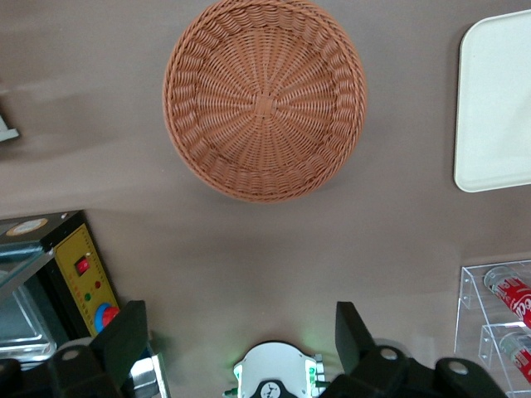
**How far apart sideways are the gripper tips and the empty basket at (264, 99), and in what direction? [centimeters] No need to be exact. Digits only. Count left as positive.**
-1

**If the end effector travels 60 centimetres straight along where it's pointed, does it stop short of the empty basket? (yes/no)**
No

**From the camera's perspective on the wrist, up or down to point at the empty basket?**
up

